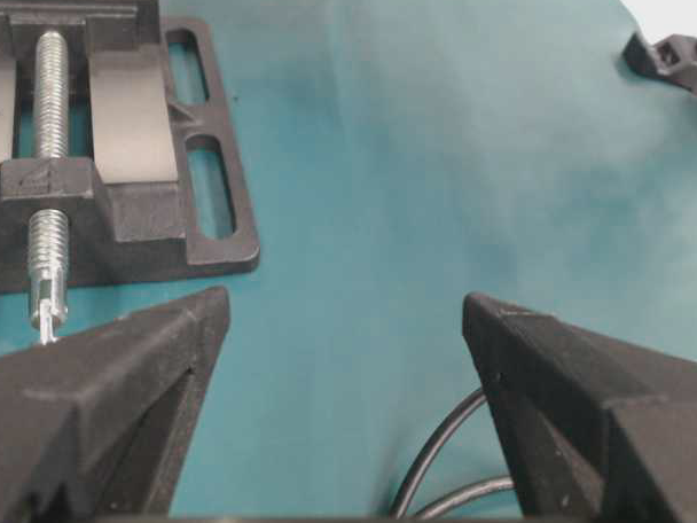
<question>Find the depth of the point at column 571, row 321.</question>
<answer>13.5 in</answer>
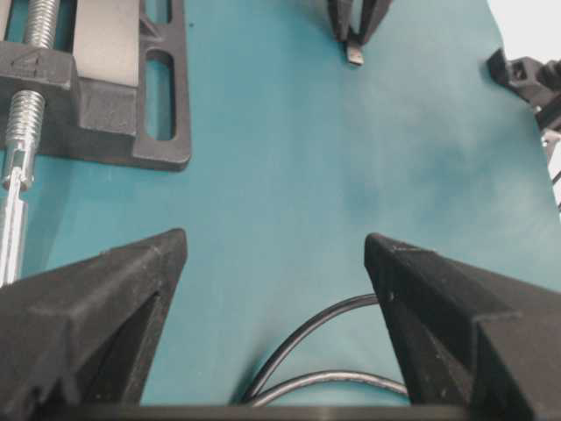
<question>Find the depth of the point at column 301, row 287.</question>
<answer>12.1 in</answer>
